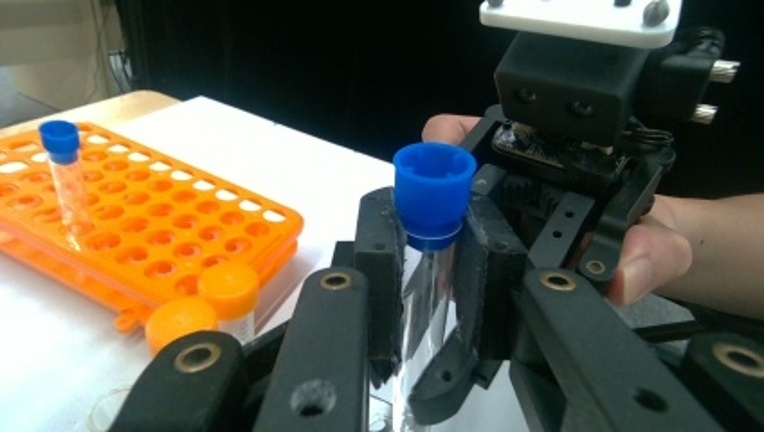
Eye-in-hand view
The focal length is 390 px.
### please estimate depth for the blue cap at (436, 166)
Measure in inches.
4 inches

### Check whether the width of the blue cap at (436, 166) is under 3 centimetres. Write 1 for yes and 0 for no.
1

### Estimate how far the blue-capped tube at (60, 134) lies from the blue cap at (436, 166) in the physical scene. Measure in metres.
0.21 metres

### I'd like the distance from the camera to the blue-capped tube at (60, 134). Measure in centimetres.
20 centimetres

